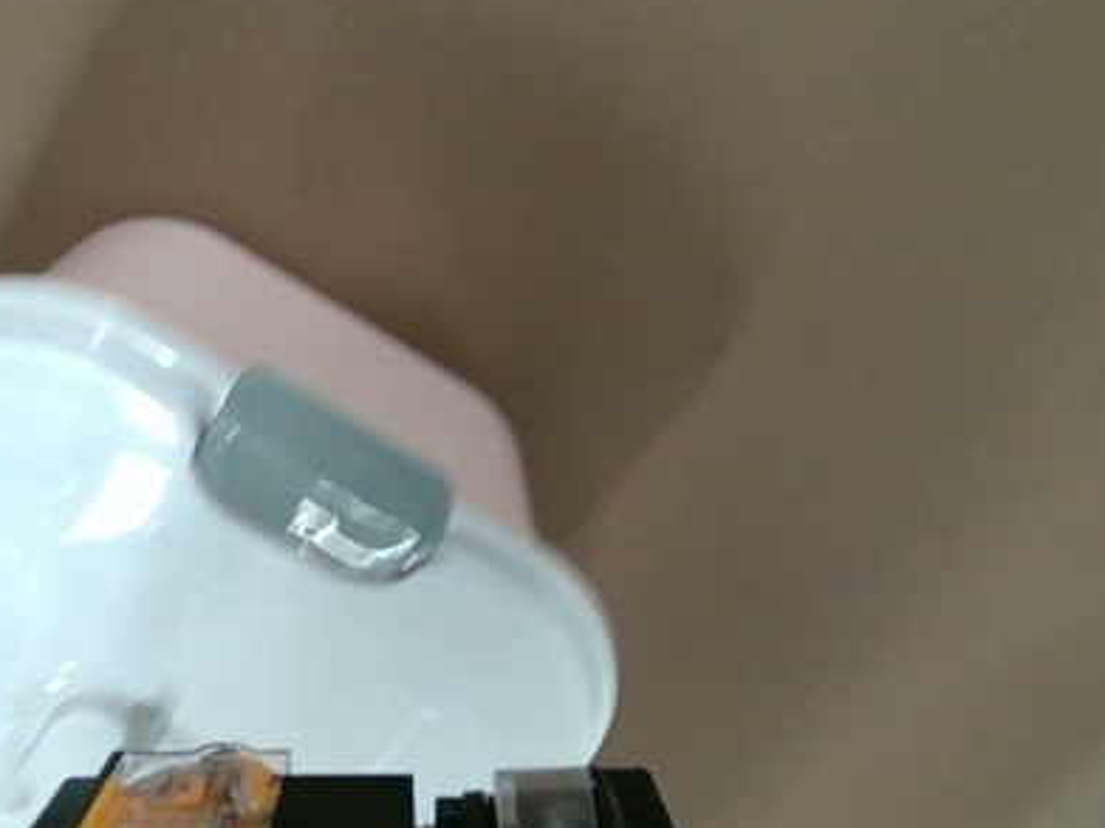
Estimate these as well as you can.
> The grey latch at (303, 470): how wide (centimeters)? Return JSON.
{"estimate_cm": 3.4}
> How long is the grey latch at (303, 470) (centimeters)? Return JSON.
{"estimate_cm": 6.3}
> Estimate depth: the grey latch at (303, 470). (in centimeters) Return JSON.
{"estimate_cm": 26.6}
